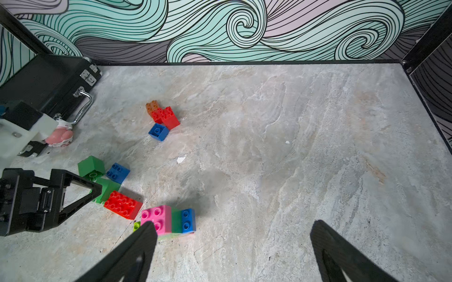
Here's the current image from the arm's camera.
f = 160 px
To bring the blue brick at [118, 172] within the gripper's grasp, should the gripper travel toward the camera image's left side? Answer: yes
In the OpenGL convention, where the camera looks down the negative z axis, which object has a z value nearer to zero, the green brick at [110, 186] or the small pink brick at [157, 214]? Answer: the small pink brick
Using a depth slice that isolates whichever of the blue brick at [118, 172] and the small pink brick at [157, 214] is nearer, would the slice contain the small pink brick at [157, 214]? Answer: yes
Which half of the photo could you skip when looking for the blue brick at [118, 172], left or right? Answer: right
